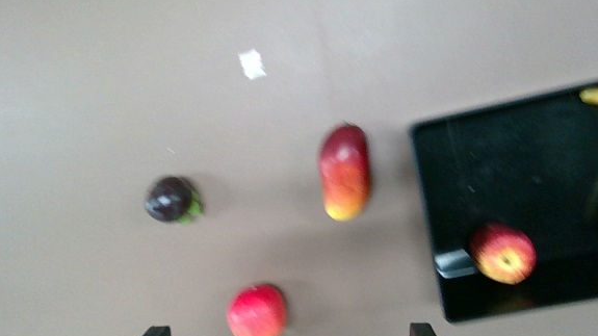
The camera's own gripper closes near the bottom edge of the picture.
- At what distance from the camera does the apple seen at 503,252 appear?
A: 0.476 m
B: 0.292 m
- A
- Please report the left/right offset of the apple seen at 503,252 from the gripper.
A: 0.230 m right
B: 0.230 m left
- A
